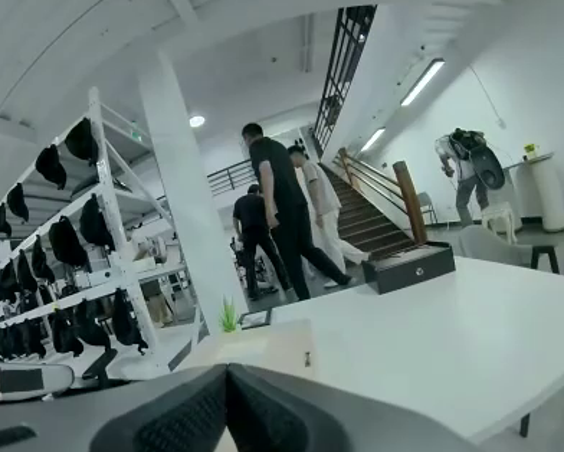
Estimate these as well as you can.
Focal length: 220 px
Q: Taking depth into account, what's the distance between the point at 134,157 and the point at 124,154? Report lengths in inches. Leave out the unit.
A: 3.6
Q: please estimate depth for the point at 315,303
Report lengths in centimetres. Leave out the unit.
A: 69.3
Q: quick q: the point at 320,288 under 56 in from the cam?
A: No
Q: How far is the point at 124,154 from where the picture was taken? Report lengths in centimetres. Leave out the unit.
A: 122.4
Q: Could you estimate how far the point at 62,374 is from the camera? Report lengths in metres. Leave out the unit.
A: 0.096
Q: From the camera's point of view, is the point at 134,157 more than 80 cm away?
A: Yes
